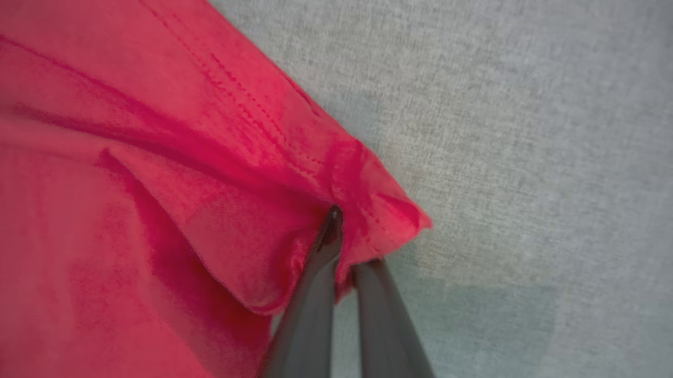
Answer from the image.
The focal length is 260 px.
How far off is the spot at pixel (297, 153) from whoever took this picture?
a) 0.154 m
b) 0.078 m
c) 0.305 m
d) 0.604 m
b)
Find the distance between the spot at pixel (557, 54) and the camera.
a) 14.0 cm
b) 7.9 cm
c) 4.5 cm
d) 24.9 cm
b)
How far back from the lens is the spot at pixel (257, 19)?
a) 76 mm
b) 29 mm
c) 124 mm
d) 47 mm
a)
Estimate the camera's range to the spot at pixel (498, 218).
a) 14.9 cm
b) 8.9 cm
b)
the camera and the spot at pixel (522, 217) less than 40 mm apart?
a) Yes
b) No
b)
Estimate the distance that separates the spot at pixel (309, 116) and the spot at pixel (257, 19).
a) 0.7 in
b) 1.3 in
b)
